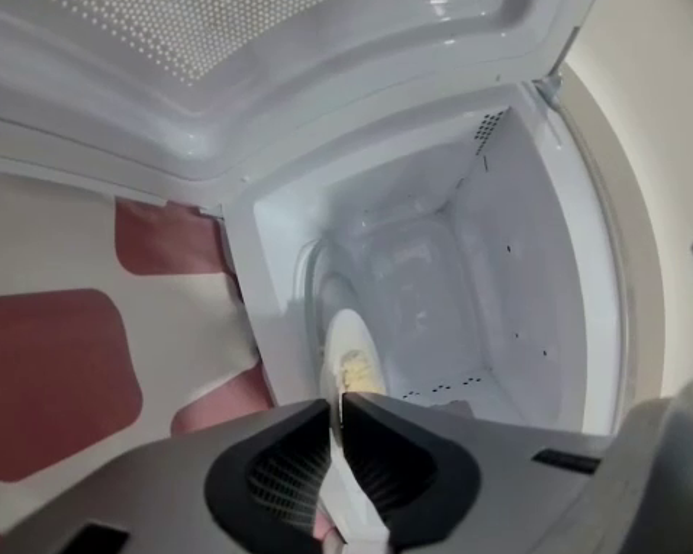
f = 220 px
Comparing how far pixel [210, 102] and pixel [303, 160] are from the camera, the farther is pixel [303, 160].
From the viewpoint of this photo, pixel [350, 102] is 89 mm away.
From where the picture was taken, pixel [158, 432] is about 66 mm away.
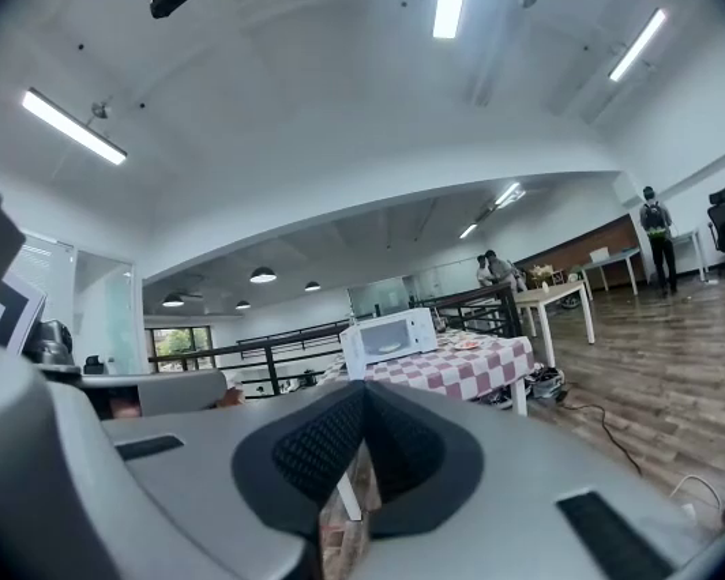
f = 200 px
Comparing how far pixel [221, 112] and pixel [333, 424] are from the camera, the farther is pixel [221, 112].
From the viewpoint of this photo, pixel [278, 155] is 2091 mm away.
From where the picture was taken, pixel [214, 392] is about 132 mm away.
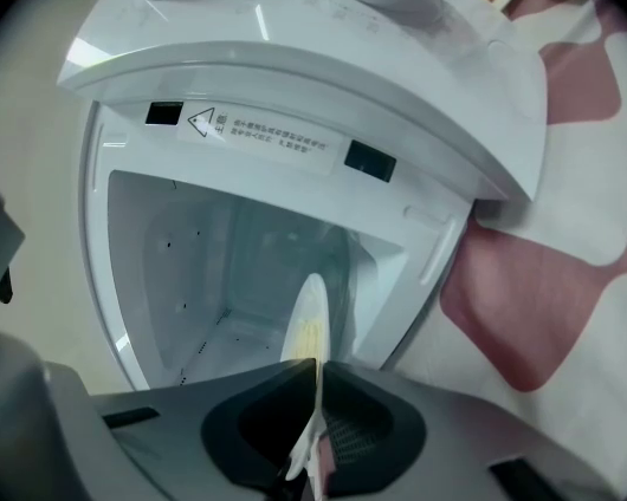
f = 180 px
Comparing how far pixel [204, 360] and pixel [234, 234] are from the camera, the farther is pixel [234, 234].
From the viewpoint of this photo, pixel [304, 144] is 67 mm away.
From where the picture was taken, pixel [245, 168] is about 70 mm away.
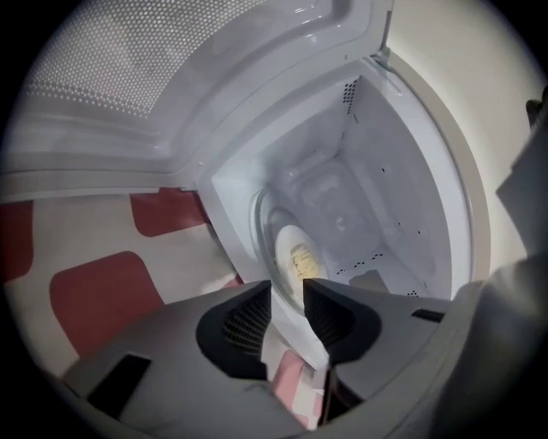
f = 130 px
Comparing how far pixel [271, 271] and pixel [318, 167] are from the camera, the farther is pixel [318, 167].
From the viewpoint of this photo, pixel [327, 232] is 343 mm away.
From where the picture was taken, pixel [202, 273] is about 112 mm away.
